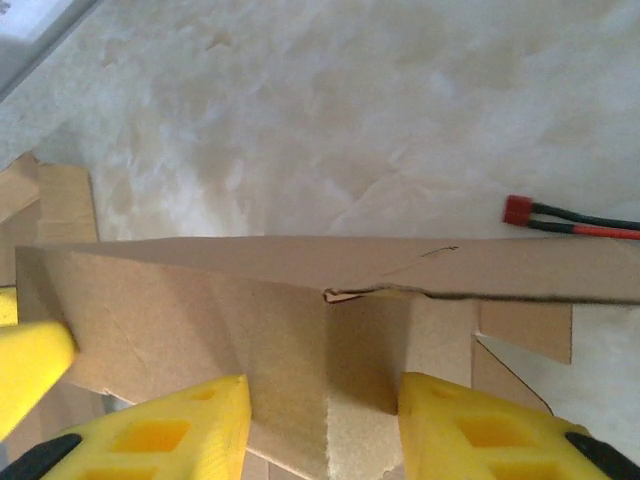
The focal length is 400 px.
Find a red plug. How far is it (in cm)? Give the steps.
Pixel: (518, 207)
Edges: (515, 224), (520, 196)
Size in pixels = sqrt((520 - 515)^2 + (224 - 196)^2) = 28 px
Physical size: about 1.3 cm
Depth = focal length * physical size / size in pixels = 400 * 1.3 / 28 = 18.6 cm
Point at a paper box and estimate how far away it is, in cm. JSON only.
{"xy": [45, 199], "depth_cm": 36.8}
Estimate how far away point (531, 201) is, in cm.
18.7
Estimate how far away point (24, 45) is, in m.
0.489
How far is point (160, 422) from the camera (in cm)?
7.0
